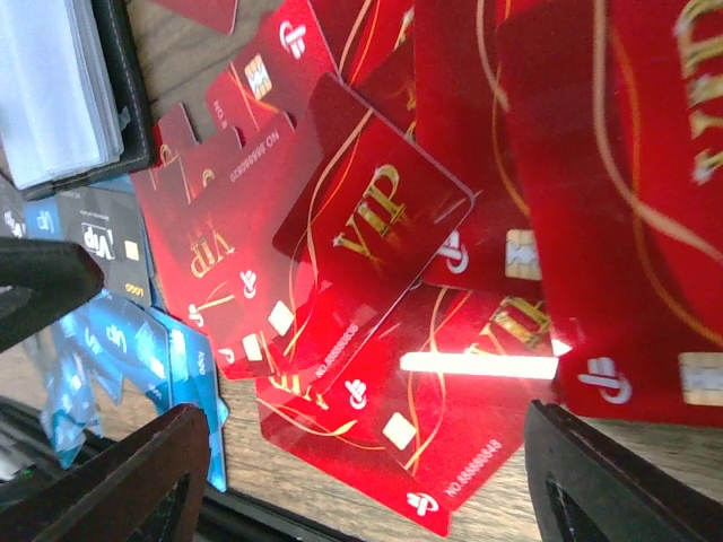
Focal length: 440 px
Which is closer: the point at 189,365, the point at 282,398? The point at 282,398.
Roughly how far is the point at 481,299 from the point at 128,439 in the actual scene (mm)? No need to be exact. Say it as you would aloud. Eighty millimetres.
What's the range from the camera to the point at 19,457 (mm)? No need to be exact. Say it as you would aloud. Four hundred thirty-seven millimetres.
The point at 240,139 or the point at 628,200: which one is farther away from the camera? The point at 240,139.
